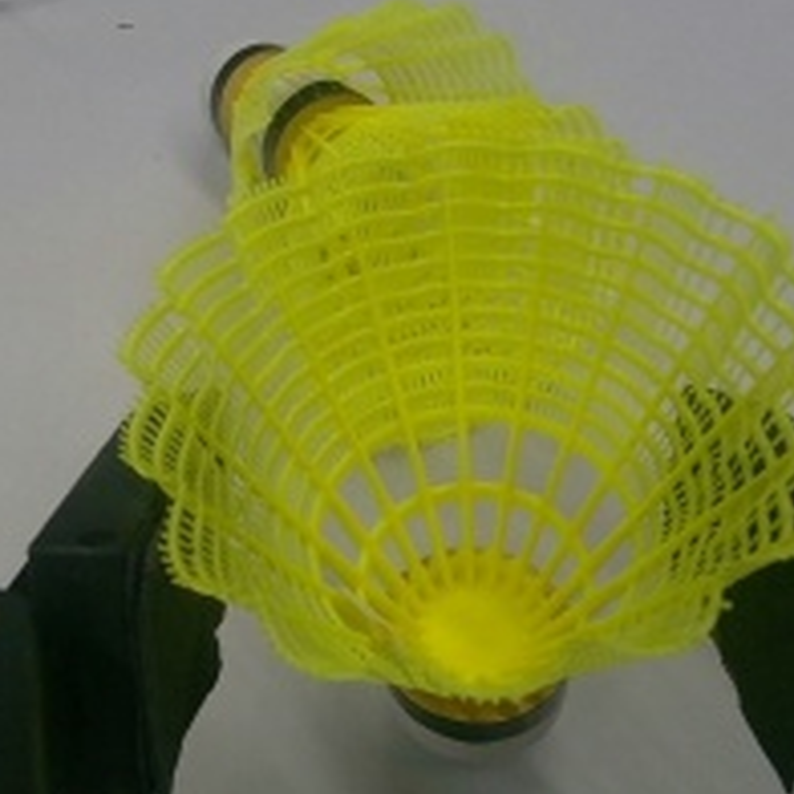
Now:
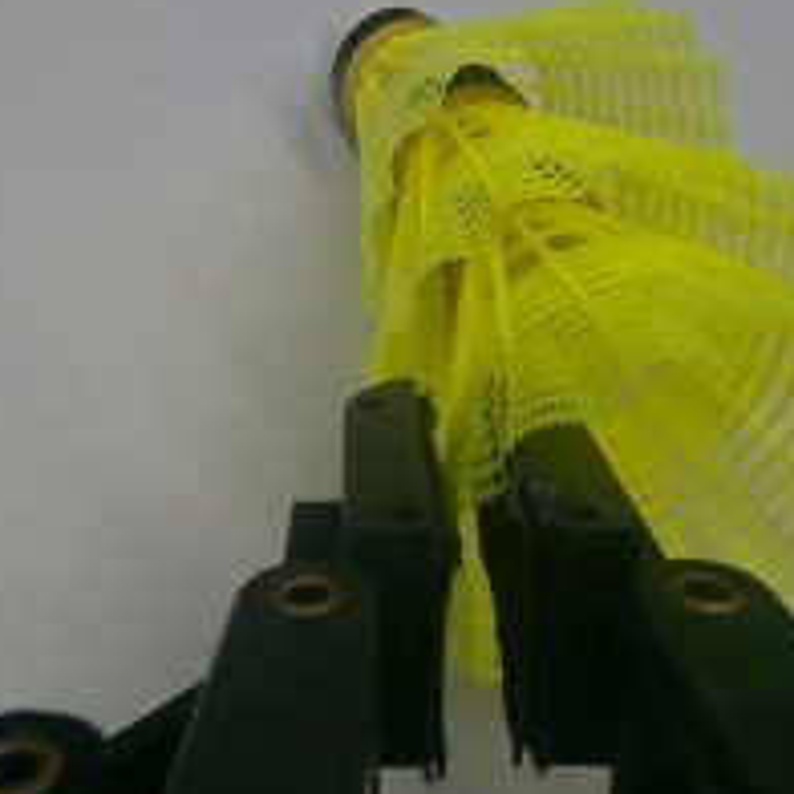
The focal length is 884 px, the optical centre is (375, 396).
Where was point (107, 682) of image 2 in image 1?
hidden
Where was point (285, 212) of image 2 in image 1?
[187, 215]
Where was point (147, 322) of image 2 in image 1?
[84, 323]
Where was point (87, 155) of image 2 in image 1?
[17, 204]
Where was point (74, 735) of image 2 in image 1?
on the gripper
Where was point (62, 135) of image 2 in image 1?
out of view
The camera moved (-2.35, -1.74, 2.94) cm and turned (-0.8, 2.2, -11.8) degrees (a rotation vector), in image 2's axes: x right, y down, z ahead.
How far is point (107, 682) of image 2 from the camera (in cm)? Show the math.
Match in image 1: hidden, so can't triangulate
Depth ≈ 11.4 cm
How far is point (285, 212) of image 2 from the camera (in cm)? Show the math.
Match in image 1: (187, 215)
Lens distortion: small
Without the rotation = (187, 215) rotated by (0.8, -2.2, 11.8) degrees = (194, 162)
Parallax in x = 194 − 285 = -91 px
Pixels from centre = 194 − 375 = -181 px
Depth = (focal length × move right − pixels from centre × move ahead) ÷ parallax = (884 × (-2.35) − (-181) × 2.94) ÷ (-91) = (-2077.4 − (-532.14)) ÷ (-91) = -1545.26 ÷ (-91) = 17.0 cm
